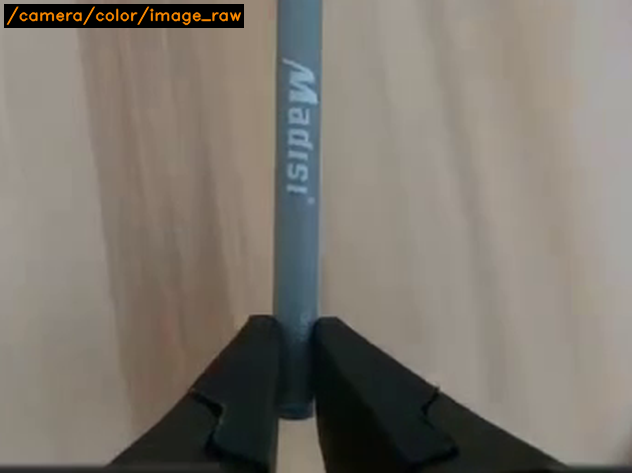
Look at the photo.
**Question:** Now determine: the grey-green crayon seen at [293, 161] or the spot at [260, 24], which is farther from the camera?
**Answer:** The spot at [260, 24].

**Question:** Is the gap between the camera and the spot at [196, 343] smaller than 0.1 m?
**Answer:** No.

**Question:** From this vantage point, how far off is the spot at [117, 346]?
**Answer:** 0.135 m.

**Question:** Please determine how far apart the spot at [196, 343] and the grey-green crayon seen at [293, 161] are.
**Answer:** 0.058 m.

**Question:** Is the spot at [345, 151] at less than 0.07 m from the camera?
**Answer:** No.

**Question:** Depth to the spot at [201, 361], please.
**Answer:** 0.139 m.

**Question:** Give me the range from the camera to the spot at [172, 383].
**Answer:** 0.137 m.

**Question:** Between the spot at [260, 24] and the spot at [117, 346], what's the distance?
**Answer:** 0.085 m.

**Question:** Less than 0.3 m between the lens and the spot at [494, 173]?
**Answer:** Yes.

